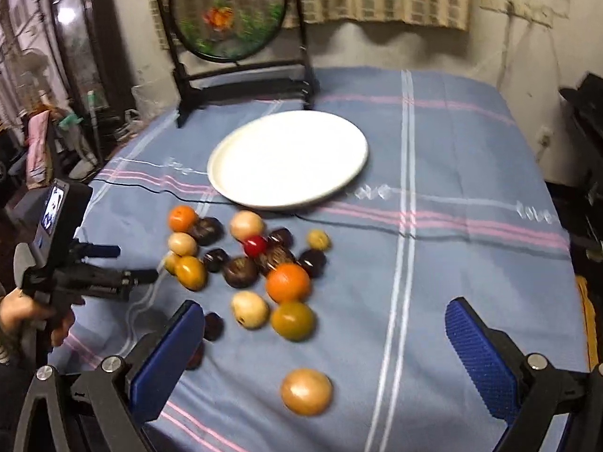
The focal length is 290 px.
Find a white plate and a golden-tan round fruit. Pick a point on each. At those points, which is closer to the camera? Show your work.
White plate: at (289, 158), depth ~ 48.3 cm
Golden-tan round fruit: at (305, 390), depth ~ 21.8 cm
Compare the depths: 21.8 < 48.3
Closer to the camera: golden-tan round fruit
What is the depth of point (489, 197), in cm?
36.5
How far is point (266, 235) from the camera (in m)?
0.378
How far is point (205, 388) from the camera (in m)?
0.237
